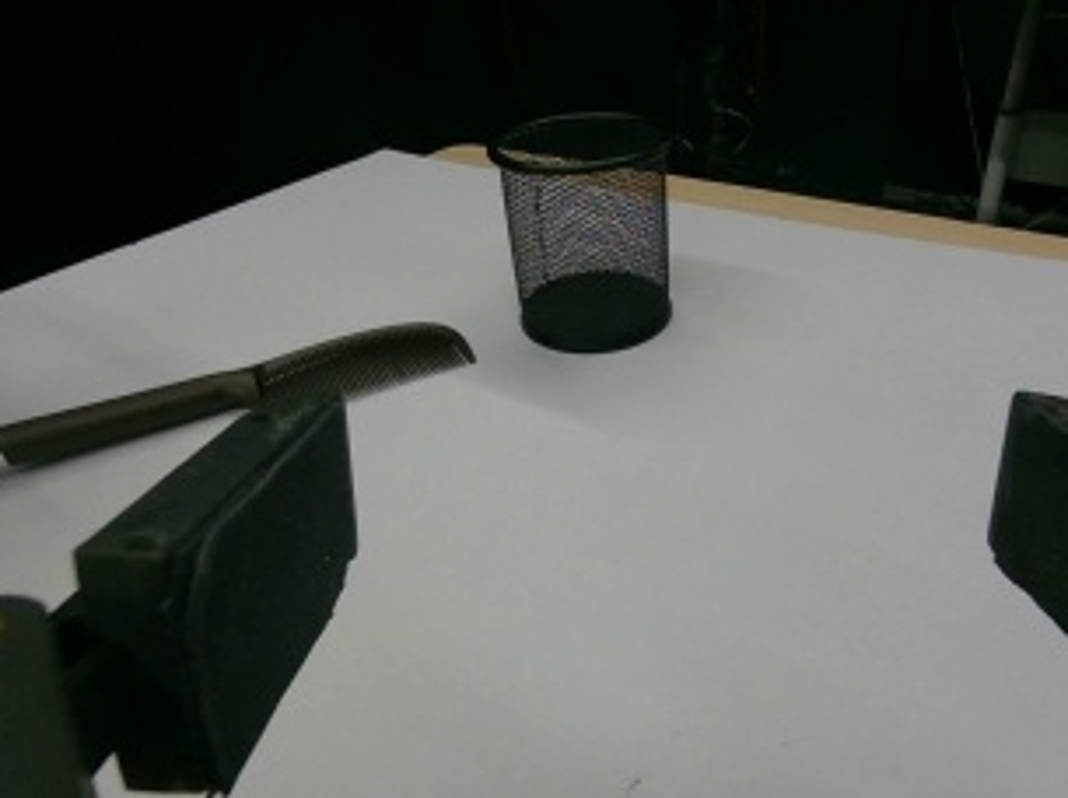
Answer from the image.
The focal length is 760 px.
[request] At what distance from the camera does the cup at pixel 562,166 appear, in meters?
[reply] 0.332 m
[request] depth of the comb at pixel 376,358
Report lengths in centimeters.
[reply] 38.7 cm
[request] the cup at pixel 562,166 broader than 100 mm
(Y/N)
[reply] N
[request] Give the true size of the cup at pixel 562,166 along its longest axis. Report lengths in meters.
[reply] 0.128 m
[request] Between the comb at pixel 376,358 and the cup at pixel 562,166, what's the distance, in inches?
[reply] 5.5 in
